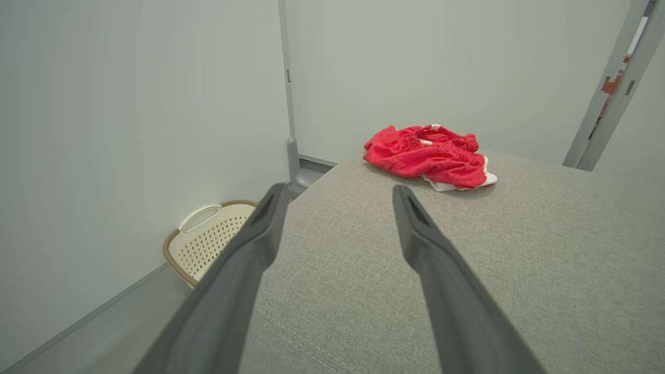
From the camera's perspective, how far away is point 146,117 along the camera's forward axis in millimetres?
484

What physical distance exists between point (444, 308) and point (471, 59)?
32.14 inches

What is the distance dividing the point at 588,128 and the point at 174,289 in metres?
1.127

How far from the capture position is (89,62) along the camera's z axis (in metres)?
0.388

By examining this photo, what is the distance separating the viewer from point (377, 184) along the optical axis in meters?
0.388

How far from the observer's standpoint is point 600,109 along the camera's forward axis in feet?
2.002

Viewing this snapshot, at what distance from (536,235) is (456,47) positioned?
2.014 feet

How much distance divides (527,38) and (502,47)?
0.056 metres

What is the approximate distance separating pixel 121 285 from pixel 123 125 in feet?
1.146

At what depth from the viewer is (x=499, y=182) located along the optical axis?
15.04 inches

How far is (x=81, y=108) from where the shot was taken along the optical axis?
39.7 centimetres

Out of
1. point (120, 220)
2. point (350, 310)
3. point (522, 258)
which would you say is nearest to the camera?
point (350, 310)

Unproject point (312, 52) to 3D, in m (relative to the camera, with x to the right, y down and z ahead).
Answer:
(-0.074, -0.458, 0.902)

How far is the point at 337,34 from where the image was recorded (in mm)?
834

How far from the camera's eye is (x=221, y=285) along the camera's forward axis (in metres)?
0.064

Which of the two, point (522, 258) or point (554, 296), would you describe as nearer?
point (554, 296)

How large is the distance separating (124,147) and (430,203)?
55.1cm

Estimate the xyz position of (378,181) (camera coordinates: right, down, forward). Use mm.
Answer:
(71, 2, 397)

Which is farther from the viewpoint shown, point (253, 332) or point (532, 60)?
point (532, 60)

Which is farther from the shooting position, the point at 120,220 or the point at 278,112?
the point at 278,112

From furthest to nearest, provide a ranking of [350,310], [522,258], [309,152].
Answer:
[309,152] → [522,258] → [350,310]

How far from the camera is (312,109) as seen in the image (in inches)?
39.59

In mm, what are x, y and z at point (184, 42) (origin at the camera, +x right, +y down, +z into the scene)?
(-303, -279, 500)
